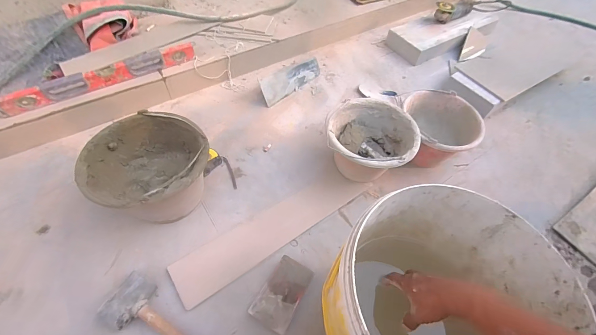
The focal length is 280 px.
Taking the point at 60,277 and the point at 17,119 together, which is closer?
the point at 60,277

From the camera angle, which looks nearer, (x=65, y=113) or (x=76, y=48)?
(x=65, y=113)

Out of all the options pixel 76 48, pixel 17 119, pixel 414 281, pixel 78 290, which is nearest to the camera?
pixel 414 281

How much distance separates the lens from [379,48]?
124.3cm

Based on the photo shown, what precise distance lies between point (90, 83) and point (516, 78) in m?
1.52

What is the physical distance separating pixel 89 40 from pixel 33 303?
2.802 ft

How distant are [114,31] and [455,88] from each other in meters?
1.27

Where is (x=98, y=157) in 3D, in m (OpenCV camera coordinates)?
(-0.480, -0.024, 0.665)

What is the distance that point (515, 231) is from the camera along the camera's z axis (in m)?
0.42

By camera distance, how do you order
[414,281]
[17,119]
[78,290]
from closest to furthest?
[414,281] → [78,290] → [17,119]

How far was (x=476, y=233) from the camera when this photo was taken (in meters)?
0.48

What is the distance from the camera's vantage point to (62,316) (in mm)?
610

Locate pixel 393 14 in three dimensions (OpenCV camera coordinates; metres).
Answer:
(0.459, -0.730, 1.321)

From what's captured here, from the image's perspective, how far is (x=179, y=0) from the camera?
4.002ft

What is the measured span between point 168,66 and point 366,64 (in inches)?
30.61

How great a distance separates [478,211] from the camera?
0.44 meters

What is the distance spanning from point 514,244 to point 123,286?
0.76 m

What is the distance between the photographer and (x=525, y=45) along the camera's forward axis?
1.23 metres

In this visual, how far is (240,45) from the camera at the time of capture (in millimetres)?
1038

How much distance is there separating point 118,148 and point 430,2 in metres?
1.52

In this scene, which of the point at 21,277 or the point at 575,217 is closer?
the point at 21,277

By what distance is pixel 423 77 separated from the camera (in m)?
1.14

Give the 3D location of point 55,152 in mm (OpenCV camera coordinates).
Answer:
(-732, -47, 834)
